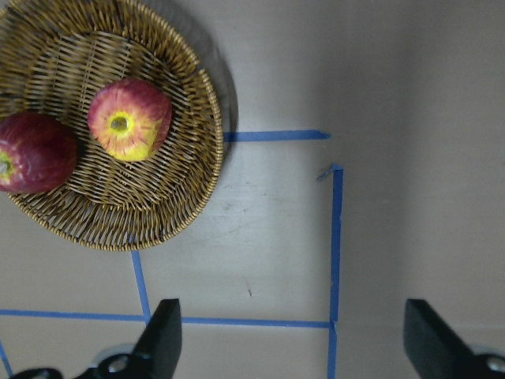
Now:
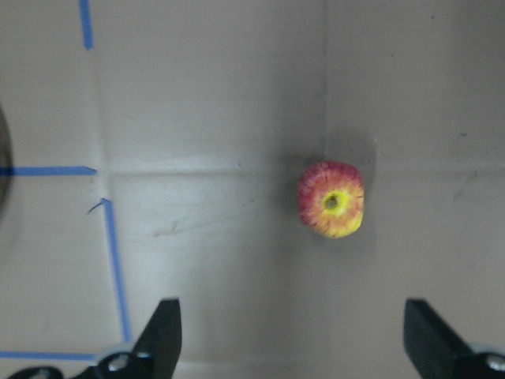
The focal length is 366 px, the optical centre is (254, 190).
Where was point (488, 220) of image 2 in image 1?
out of view
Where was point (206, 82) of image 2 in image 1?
[476, 34]
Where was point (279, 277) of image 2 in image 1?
out of view
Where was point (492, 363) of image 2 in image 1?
on the gripper
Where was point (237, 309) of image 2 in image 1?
[460, 272]
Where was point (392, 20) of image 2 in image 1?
out of view
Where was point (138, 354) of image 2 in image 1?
on the gripper
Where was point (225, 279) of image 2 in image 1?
[454, 243]
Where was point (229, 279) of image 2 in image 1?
[458, 243]
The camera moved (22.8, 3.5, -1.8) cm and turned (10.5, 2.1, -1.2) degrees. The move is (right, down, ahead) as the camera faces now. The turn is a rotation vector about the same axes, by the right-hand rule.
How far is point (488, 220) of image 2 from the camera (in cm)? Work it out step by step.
Match in image 1: out of view, so can't triangulate
Depth by eye ≈ 36.5 cm
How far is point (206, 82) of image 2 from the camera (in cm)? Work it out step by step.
Match in image 1: (476, 34)
Lens distortion: small
With the camera's turn undone = (476, 34) rotated by (-10.5, -2.1, 1.2) degrees = (449, 115)
Disparity in x = 449 - 206 = 243 px
Pixels from centre = 449 - 254 = 195 px
Depth = (focal length × move right - pixels from centre × move ahead) / disparity = (366 × 22.8 - 195 × (-1.8)) / 243 = (8344.8 - (-351)) / 243 = 8695.8 / 243 = 35.8 cm
